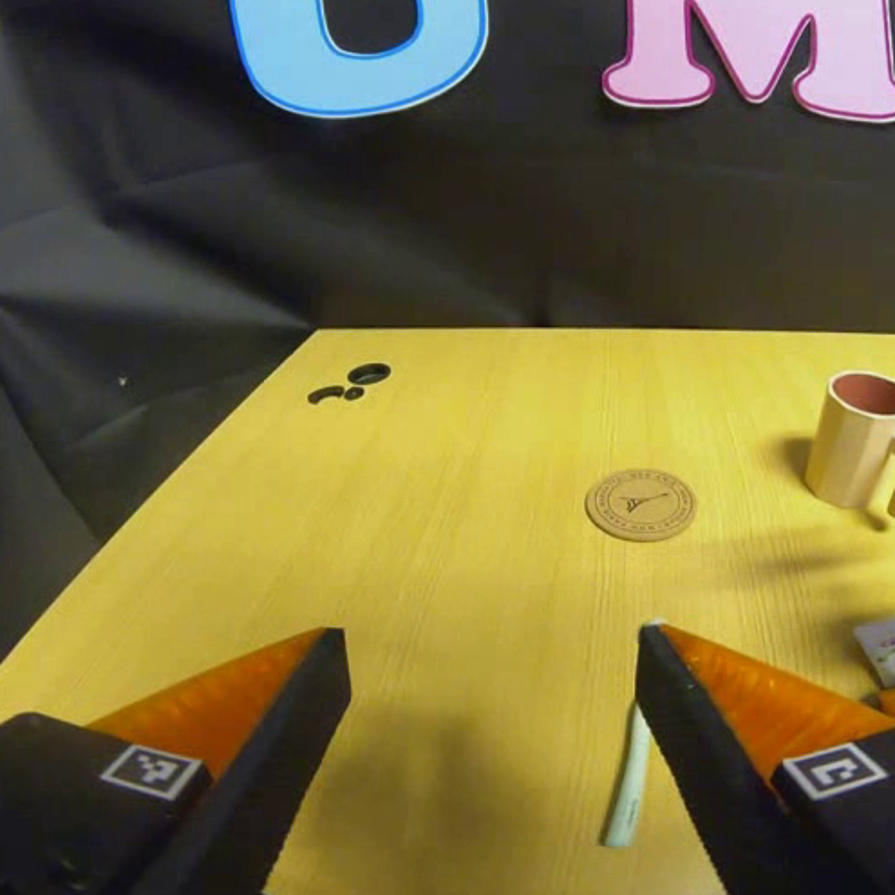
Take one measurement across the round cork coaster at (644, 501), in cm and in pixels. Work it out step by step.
Physical size ≈ 8.9 cm
Edge pixels: (586, 505), (695, 505)
Size in the image = 695 − 586 = 109 px
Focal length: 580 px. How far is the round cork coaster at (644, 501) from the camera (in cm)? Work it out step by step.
Distance = focal length × physical size / size in the image = 580 × 8.9 / 109 = 47.4 cm
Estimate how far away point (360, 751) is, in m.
0.263
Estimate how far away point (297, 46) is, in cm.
50.0
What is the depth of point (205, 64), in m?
0.512
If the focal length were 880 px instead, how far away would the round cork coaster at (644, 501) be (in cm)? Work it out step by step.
Distance = focal length × physical size / size in the image = 880 × 8.9 / 109 = 71.9 cm
